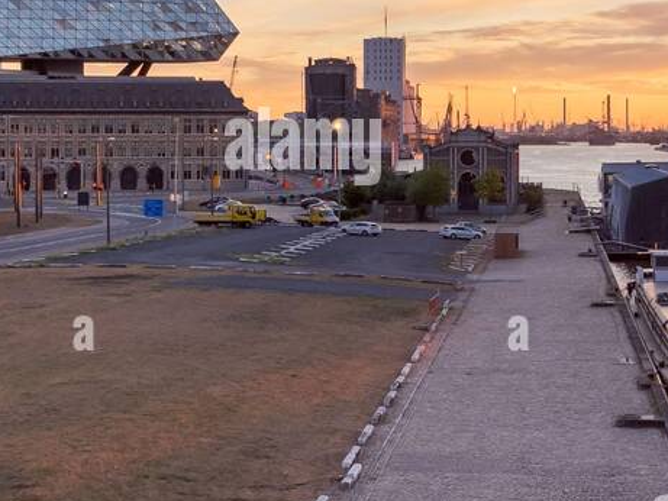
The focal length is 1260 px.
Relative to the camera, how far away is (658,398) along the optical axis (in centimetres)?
3287

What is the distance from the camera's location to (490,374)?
37.3 m

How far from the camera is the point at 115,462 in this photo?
25563 mm

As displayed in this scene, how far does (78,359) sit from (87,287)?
1945cm

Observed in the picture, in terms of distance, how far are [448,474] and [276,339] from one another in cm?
1919

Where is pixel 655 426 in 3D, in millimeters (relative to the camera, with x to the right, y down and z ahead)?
(7493, 4099, 29795)

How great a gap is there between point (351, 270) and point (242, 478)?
1718 inches

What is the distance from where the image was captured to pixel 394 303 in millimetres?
55203

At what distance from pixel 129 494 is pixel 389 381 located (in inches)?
576

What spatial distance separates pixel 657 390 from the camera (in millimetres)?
33970

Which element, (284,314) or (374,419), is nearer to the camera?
(374,419)

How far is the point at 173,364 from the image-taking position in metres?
37.7

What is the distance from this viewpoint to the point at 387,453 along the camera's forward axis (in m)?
27.0

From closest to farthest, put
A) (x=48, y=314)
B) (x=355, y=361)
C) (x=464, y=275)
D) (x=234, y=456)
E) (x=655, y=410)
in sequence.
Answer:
1. (x=234, y=456)
2. (x=655, y=410)
3. (x=355, y=361)
4. (x=48, y=314)
5. (x=464, y=275)

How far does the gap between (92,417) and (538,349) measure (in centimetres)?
1760

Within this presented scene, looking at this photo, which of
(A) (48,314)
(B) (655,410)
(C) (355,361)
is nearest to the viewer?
(B) (655,410)

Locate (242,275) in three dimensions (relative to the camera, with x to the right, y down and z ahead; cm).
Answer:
(-457, 126, 6297)

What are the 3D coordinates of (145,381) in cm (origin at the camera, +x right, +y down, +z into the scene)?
(-520, 361, 3481)

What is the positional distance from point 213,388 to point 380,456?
8.71 meters

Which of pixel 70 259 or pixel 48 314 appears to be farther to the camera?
pixel 70 259

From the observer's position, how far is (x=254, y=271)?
65.5m

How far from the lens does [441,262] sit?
245 ft

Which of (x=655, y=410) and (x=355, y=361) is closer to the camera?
(x=655, y=410)
